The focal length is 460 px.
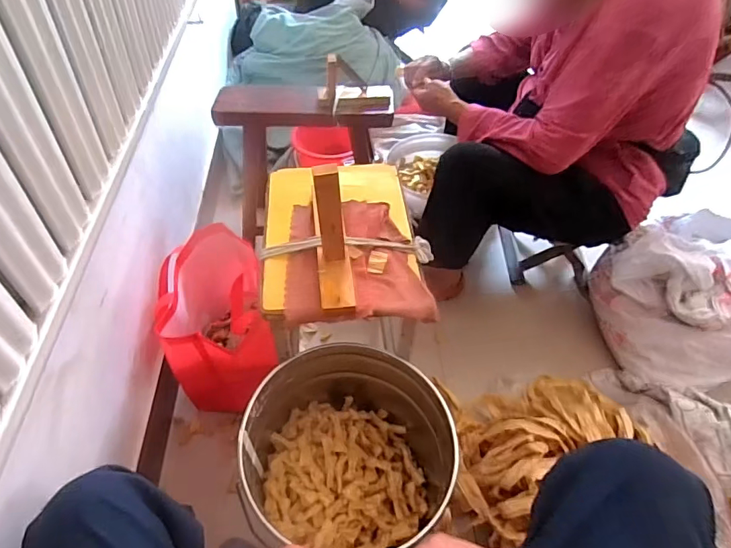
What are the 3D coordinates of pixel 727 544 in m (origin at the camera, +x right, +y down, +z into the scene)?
(0.526, 0.396, 0.721)

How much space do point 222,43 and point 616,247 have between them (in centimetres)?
149.2

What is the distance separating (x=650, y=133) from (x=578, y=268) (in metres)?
0.42

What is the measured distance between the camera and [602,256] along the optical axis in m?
1.15

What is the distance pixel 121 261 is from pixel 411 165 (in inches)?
29.24

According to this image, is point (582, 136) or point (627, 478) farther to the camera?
point (582, 136)

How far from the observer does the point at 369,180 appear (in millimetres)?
814

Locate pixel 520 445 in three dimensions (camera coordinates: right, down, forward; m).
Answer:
(0.262, 0.294, 0.811)

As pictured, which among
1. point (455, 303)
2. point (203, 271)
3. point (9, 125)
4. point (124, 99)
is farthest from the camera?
point (455, 303)

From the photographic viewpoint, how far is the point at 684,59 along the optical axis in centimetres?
80.5

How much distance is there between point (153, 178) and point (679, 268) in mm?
1064

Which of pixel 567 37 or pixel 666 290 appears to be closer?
pixel 567 37

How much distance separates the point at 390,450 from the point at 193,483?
405mm

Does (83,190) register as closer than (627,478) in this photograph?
No

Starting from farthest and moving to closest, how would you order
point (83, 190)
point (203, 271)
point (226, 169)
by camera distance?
point (226, 169), point (203, 271), point (83, 190)

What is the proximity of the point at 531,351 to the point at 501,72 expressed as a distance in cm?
69.2

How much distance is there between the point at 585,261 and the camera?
1.21 metres

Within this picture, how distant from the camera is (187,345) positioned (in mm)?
802

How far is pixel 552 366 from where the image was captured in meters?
1.16

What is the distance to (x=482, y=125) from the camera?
0.89 m

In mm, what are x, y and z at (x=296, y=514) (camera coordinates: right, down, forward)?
(-107, 366, 693)

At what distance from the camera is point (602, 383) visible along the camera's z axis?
101.1cm

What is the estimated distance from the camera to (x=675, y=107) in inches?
33.95
